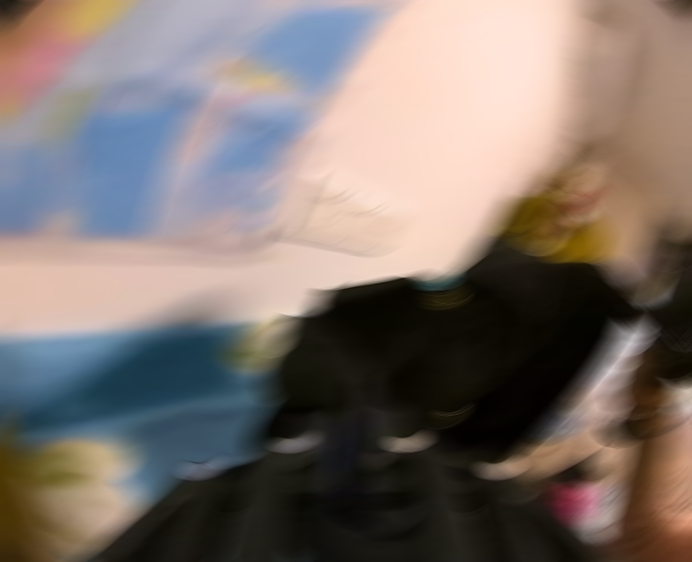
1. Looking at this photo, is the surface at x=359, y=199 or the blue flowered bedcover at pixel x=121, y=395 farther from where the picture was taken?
I'd go with the surface at x=359, y=199.
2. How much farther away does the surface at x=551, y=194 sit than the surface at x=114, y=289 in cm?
Estimated 76.2 centimeters.
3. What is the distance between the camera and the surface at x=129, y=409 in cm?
24.7 centimeters from the camera.
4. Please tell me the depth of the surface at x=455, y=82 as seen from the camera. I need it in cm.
It's roughly 39.1 centimeters from the lens.
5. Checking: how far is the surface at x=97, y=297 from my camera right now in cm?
22.4 centimeters from the camera.
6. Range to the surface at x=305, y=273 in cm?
45.1 centimeters from the camera.
